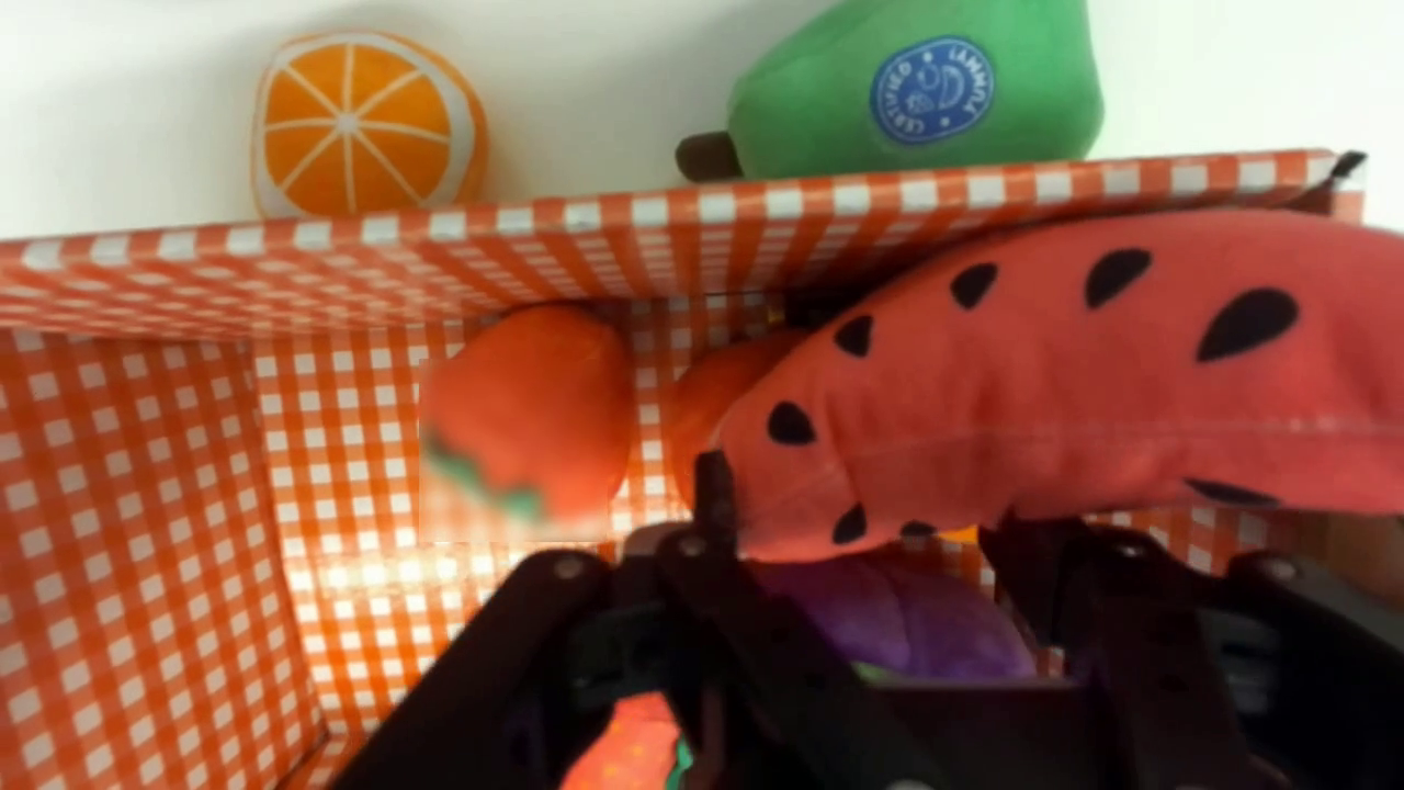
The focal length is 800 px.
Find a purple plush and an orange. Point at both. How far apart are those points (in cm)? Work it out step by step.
Purple plush: pixel (904, 618), depth ≈ 19.2 cm
Orange: pixel (368, 113), depth ≈ 17.8 cm
Difference in the image plane ≈ 16.8 cm
Depth difference = 19.2 − 17.8 = 1.4 cm
Total distance = √(difference in the image plane² + depth difference²) = √(16.8² + 1.4²) = 16.9 cm
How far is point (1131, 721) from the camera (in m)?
0.079
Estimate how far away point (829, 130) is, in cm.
17.2
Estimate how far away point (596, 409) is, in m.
0.188
